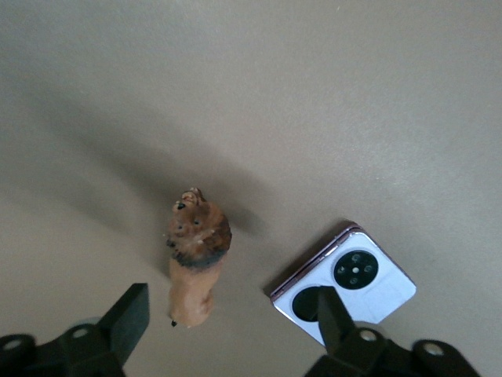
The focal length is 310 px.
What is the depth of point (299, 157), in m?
0.20
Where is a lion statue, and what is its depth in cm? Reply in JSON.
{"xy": [197, 259], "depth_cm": 14.5}
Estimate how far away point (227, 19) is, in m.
0.17
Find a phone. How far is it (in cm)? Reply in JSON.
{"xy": [344, 287], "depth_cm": 21.2}
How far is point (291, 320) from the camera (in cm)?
22.4
